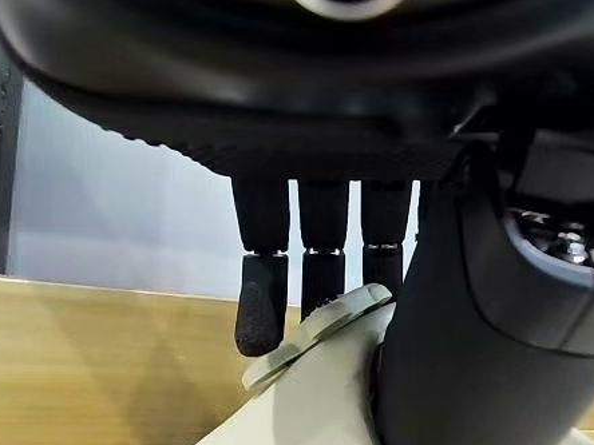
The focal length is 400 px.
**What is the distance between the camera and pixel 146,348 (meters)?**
It's 0.25 meters away.

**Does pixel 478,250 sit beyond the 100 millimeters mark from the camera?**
no

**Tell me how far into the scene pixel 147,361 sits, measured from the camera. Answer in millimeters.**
Around 253 millimeters.

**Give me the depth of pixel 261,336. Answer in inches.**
Approximately 6 inches.

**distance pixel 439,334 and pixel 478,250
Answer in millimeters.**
roughly 17 millimeters

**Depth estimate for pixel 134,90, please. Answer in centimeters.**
Depth: 6 centimeters.

